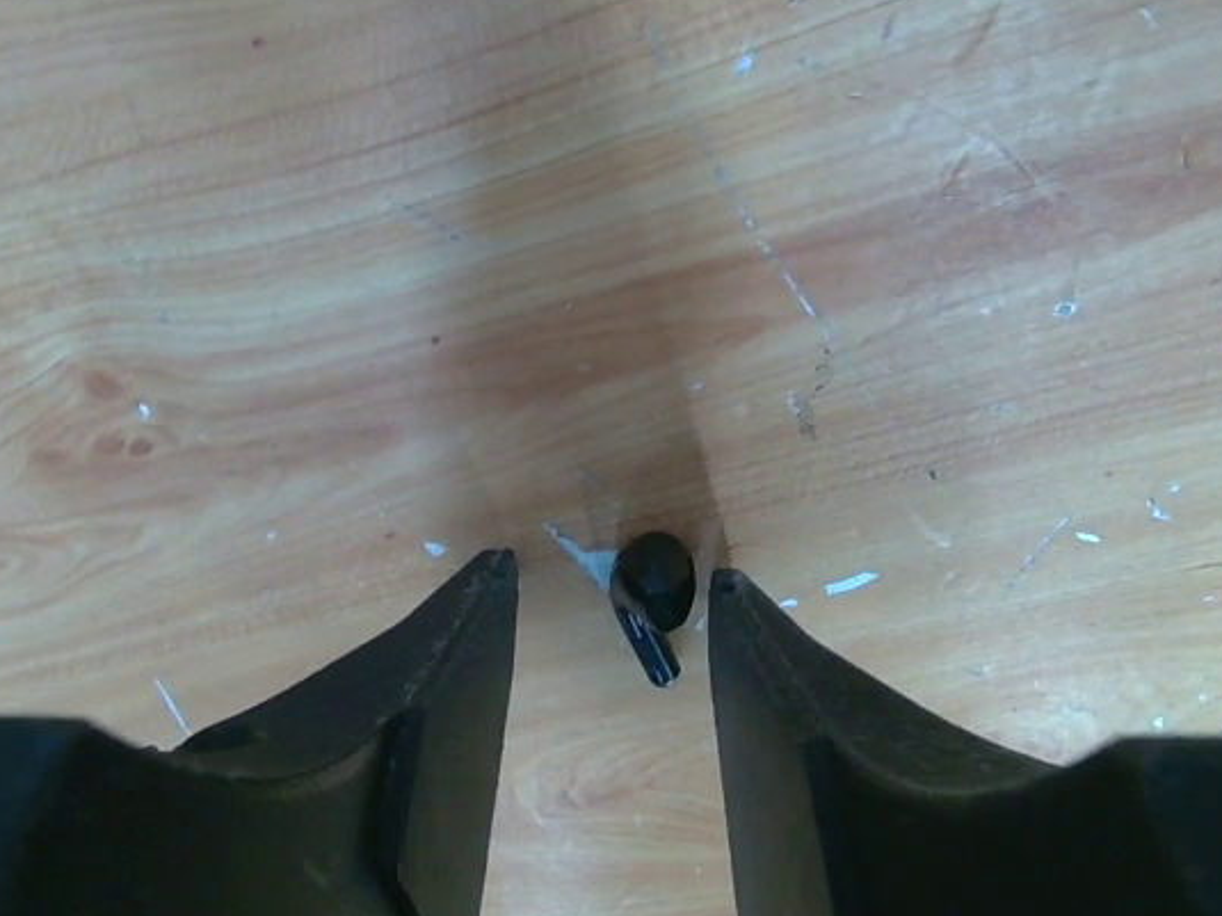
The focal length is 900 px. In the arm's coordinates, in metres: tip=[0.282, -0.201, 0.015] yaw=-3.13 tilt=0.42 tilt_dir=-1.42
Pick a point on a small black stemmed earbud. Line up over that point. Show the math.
Small black stemmed earbud: pixel (654, 576)
Spot straight below the gripper: (605, 579)
Gap right in the image: about 0.008 m
Gap up in the image: about 0.004 m
Image right, in the arm's axes = (cos(yaw), sin(yaw)) = (cos(-3.13), sin(-3.13)) = (-1.000, -0.012)
Image up, in the arm's axes = (-sin(yaw), cos(yaw)) = (0.012, -1.000)
Move = gap right * image right + gap up * image up = 0.008 * (-1.000, -0.012) + 0.004 * (0.012, -1.000) = (-0.008, -0.004) m
Target = tip + move = (0.282, -0.201) + (-0.008, -0.004) = (0.274, -0.205) m
Distance to move = sqrt((-0.008)^2 + (-0.004)^2) = 0.009 m
Lined up already (within 0.02 m)? 0.009 < 0.02, so yes
